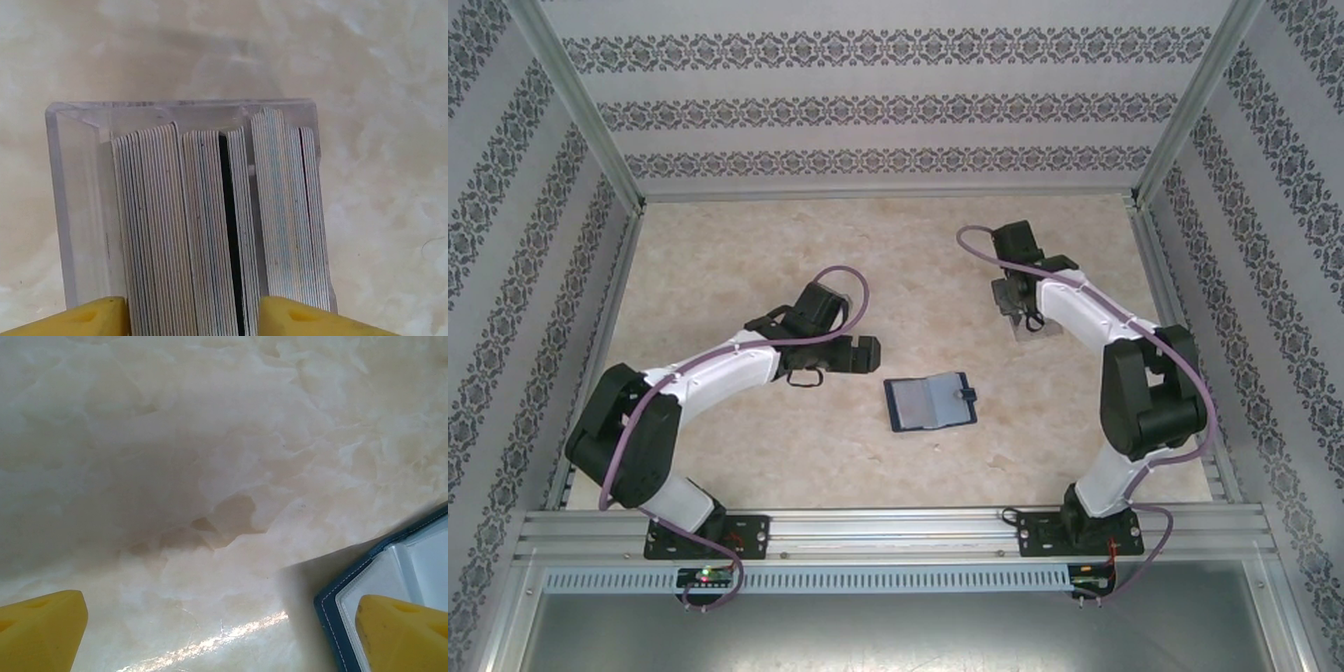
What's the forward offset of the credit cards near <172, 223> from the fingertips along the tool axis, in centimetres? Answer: around 2.2 cm
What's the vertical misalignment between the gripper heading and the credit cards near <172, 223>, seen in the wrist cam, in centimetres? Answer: up: 1.1 cm
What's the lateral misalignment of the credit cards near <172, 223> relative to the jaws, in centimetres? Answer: left: 0.6 cm
